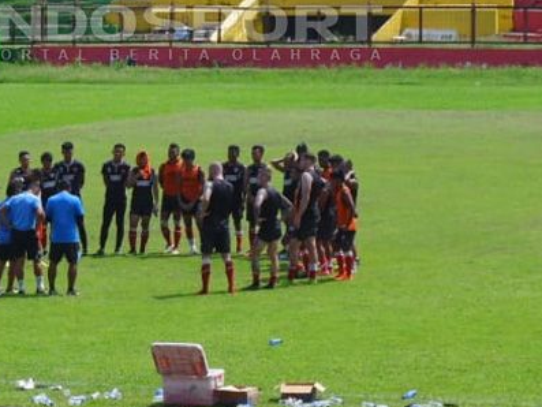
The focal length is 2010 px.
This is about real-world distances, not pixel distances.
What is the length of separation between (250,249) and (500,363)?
607cm

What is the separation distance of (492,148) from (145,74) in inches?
898

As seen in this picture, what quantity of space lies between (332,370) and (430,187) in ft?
48.4

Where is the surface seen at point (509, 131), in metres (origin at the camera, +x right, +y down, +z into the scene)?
(5.18, -1.57, 44.17)

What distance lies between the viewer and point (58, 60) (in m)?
66.0

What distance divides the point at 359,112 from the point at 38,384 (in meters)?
29.3

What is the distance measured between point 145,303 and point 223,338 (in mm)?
2799

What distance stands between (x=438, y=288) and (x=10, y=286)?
5601 millimetres

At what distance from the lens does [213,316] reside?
24.5m

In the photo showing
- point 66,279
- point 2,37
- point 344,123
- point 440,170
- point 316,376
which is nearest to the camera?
point 316,376

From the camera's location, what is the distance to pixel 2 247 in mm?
26050

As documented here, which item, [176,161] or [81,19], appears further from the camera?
[81,19]

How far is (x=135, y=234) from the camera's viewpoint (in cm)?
3064

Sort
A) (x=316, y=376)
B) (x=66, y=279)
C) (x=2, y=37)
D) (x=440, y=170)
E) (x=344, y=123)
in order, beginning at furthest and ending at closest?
(x=2, y=37) > (x=344, y=123) > (x=440, y=170) > (x=66, y=279) > (x=316, y=376)

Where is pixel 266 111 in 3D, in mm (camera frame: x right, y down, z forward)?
(-101, -2260, 49427)

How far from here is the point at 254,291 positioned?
26452mm

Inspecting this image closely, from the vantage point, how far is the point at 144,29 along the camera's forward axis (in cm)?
7128

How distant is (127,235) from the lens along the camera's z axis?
31.3 meters

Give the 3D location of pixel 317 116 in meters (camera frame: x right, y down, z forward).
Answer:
(1.10, -2.06, 47.95)

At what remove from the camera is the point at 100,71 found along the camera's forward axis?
2462 inches

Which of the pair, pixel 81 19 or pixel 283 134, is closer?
pixel 283 134

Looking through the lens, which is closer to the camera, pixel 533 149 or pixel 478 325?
pixel 478 325

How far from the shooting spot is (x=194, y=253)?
3007 cm
